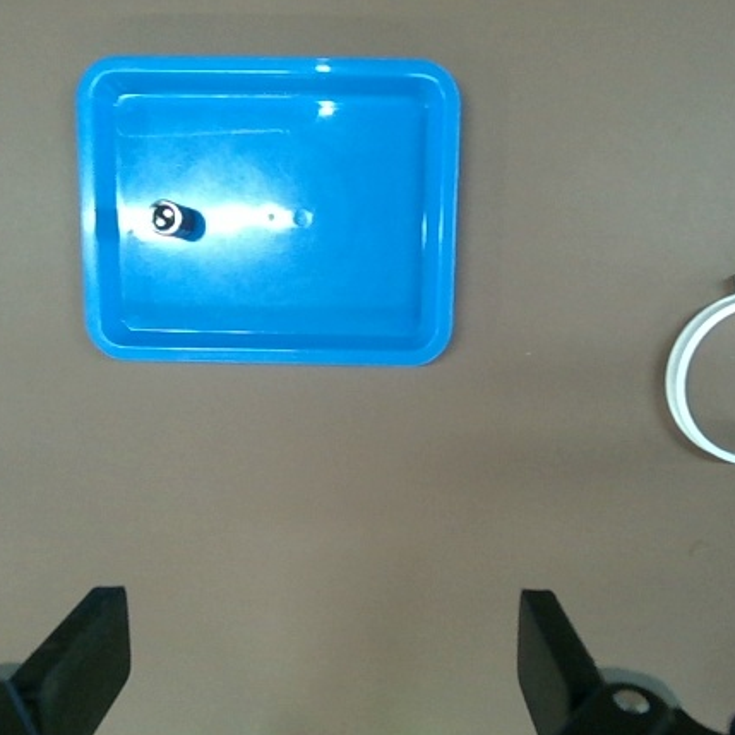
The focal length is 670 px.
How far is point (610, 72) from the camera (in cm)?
59.0
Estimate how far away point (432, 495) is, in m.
0.655
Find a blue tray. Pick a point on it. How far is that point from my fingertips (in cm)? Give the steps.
Where the fingertips would meet: at (323, 626), depth ≈ 16.4 cm
Blue tray: at (276, 300), depth ≈ 62.4 cm
Forward = object depth − fingertip depth = 62.4 − 16.4 = 46.0 cm
Right of the fingertips ≈ -7.3 cm
Down from the fingertips ≈ -13.3 cm
Distance = √(forward² + right² + down²) = √(46.0² + (-7.3)² + (-13.3)²) = 48.4 cm
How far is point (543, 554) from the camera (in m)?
0.665
